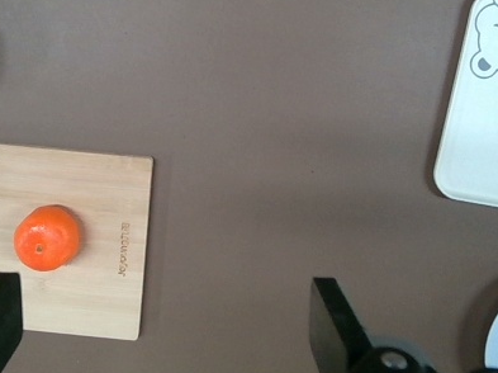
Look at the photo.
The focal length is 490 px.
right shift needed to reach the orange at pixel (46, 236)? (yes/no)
No

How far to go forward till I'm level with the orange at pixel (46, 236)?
0.388 meters

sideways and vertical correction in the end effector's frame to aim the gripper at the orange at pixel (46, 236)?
0.164 meters to the left, 0.107 meters down

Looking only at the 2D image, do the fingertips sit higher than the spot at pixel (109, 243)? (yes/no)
No

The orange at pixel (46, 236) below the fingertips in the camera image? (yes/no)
No

